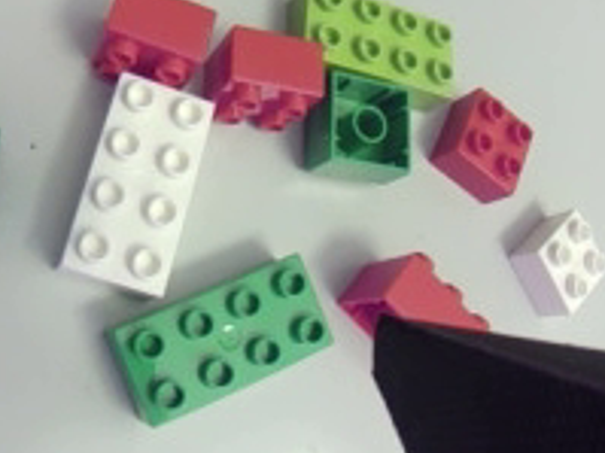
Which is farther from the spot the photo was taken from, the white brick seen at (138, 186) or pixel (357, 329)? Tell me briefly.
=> It's pixel (357, 329).
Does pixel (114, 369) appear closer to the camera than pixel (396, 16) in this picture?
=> Yes
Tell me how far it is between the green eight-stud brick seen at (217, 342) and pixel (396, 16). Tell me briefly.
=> About 0.133 m apart.
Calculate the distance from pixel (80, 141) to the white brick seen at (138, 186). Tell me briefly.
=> Around 0.031 m.
